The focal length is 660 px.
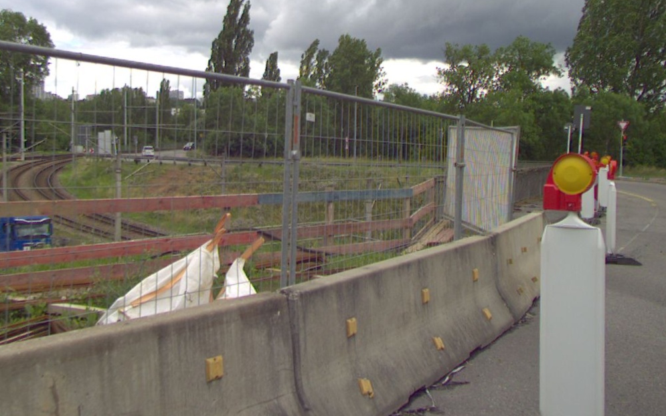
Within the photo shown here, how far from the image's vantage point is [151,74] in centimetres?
330

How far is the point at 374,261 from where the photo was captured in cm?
883

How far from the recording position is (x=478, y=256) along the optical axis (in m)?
6.18

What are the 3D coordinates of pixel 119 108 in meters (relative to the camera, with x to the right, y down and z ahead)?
(-1.05, -0.47, 3.15)

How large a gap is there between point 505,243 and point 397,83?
6948 cm

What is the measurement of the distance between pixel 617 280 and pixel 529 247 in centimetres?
179

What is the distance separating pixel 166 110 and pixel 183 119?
109 millimetres

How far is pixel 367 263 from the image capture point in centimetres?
882

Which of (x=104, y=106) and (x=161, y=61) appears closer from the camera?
(x=104, y=106)

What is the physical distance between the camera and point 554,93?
271 ft

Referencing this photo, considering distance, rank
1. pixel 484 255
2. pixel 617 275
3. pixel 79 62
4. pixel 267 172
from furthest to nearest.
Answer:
1. pixel 267 172
2. pixel 617 275
3. pixel 484 255
4. pixel 79 62

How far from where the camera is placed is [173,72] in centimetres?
337

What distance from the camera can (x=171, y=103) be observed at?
11.0ft

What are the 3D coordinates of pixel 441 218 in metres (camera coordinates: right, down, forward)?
(2.19, 0.19, 14.10)

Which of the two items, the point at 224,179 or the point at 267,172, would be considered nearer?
the point at 224,179

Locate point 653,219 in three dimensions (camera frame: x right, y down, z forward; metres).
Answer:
(8.06, 0.23, 17.98)

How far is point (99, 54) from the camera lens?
3.04 metres

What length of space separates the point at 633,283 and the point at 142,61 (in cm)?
751

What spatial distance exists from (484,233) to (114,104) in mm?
4375

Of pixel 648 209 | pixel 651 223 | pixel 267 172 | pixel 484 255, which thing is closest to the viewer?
pixel 484 255

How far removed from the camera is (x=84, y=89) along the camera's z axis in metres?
2.93

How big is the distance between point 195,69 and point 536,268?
5.86 meters

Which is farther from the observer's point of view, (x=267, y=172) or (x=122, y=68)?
(x=267, y=172)
